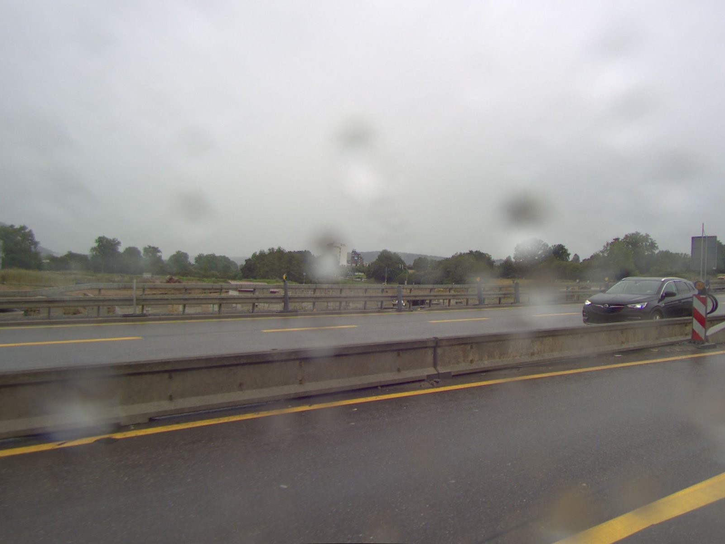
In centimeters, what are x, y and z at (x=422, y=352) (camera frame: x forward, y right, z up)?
(652, 88, -114)

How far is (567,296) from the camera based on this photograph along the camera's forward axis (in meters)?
29.5

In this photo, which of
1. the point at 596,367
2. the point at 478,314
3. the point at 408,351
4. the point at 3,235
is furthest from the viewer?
the point at 478,314

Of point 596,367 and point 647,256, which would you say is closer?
point 596,367

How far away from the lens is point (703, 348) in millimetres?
9788

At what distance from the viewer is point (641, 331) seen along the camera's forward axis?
35.3 ft

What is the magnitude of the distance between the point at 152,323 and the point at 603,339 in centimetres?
1125

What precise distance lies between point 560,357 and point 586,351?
0.95m

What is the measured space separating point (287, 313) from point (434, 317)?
17.9 ft

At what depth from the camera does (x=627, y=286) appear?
1124cm

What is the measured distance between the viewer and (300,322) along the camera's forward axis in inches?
518

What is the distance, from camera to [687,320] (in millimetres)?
10541

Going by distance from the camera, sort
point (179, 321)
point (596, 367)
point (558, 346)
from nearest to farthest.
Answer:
point (558, 346) < point (596, 367) < point (179, 321)

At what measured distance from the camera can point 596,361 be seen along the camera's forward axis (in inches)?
311

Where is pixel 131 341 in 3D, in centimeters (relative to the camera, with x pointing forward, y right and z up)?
(918, -478, -138)

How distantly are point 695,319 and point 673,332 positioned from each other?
521mm

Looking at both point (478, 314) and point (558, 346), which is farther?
point (478, 314)

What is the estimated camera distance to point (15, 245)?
6.99 meters

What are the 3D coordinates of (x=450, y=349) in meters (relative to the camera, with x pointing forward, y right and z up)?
(6.83, 1.34, -1.14)

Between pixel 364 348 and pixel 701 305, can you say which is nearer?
pixel 364 348

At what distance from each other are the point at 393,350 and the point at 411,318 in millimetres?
8539

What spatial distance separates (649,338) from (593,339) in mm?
2399

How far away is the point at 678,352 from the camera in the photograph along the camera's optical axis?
8.98 m
